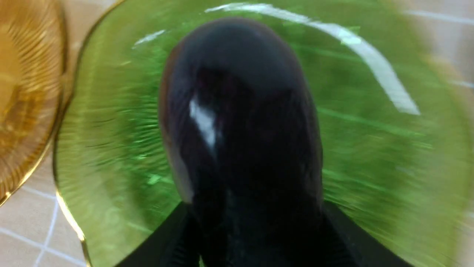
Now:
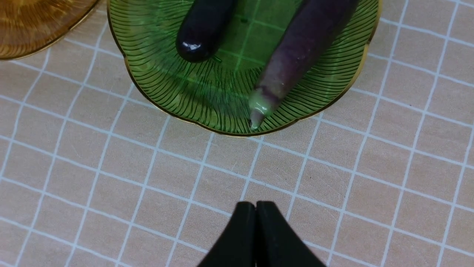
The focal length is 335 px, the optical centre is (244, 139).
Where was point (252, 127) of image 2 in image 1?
out of view
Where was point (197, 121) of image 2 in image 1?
out of view
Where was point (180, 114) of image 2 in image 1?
out of view
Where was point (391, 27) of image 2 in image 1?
out of view
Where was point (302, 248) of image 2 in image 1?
on the gripper
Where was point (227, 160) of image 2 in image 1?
out of view
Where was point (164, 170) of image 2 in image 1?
out of view
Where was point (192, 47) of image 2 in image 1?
hidden
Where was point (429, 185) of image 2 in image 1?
out of view
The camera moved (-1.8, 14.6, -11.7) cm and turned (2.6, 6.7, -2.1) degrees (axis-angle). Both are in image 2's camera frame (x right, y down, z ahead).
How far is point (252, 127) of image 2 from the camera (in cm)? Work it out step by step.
In image 1: out of view, so can't triangulate
Depth ≈ 31.4 cm
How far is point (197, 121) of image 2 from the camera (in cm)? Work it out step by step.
In image 1: out of view, so can't triangulate
Depth ≈ 32.0 cm
